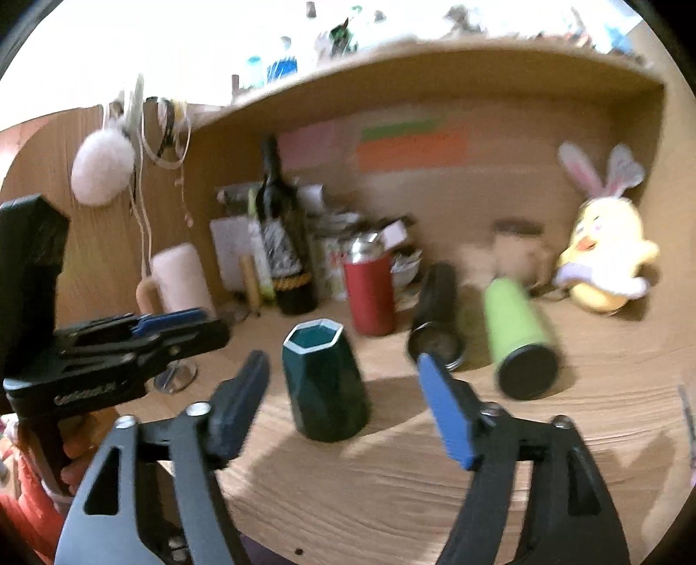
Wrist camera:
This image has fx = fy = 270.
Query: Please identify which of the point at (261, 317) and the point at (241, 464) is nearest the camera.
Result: The point at (241, 464).
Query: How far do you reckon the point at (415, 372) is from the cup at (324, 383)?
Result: 12.8 centimetres.
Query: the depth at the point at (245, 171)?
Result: 55.1 centimetres.
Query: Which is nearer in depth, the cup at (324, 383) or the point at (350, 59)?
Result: The cup at (324, 383).
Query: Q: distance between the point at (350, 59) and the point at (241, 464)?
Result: 42.6 centimetres.
